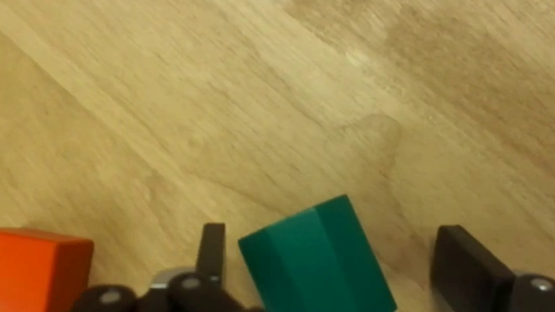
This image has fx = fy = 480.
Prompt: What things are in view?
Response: A green block, an orange block and the black fingers of a gripper are in view.

Prompt: Which one's further back, pixel (208, 100) or the orange block at (21, 282)? Format: JSON
Response: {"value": "pixel (208, 100)"}

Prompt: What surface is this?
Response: It is a light brown wooden surface, such as a tabletop.

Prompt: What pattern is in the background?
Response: Wood grain

Prompt: Estimate how far pixel (58, 168) lies from the green block at (317, 274) in the physical scene. (in cm) Format: JSON
Response: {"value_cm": 11.4}

Prompt: between pixel (455, 9) and the green block at (317, 274) which is further from camera
Format: JSON
Response: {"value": "pixel (455, 9)"}

